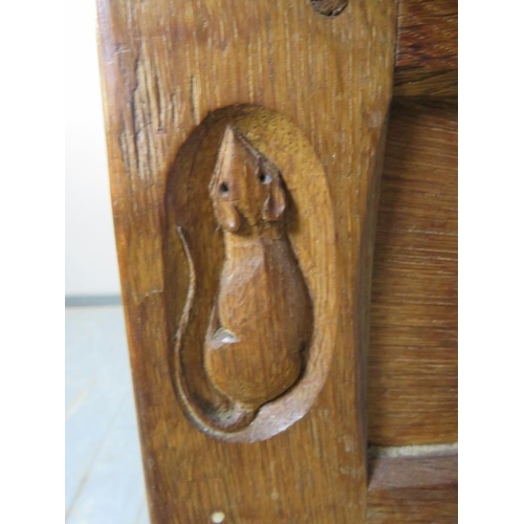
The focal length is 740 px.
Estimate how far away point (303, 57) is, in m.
0.154
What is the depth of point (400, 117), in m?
0.167
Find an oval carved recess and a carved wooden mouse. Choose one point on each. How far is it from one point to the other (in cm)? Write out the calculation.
Oval carved recess: pixel (248, 275), depth ≈ 16.4 cm
Carved wooden mouse: pixel (254, 286), depth ≈ 16.4 cm
Offset across the image ≈ 0.3 cm
Depth offset = 16.4 - 16.4 = 0.0 cm
Total distance = √(offset across the image² + depth offset²) = √(0.3² + 0.0²) = 0.3 cm
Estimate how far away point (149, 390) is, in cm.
16.7
